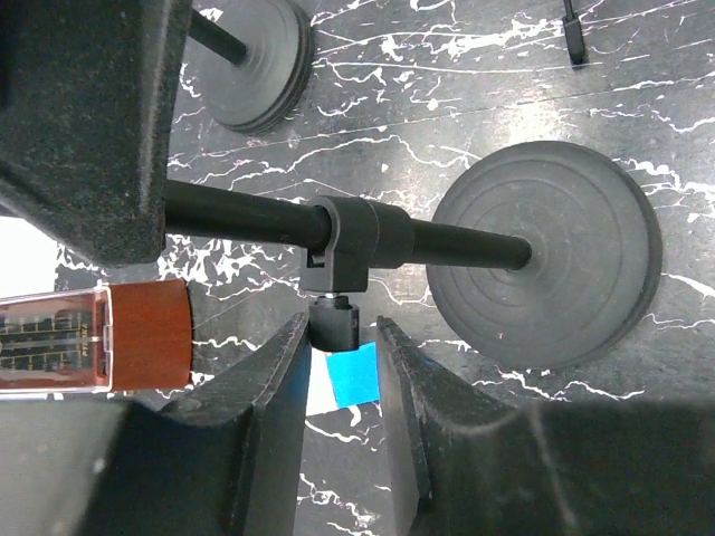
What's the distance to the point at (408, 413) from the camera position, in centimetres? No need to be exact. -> Close to 8 cm.
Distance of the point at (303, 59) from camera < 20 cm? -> no
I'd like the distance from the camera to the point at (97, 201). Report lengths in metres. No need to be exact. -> Close to 0.07 m.
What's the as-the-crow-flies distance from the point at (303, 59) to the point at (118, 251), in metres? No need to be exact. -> They're about 0.28 m apart.
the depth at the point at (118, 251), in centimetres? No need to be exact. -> About 8 cm.
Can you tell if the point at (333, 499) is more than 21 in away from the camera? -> no
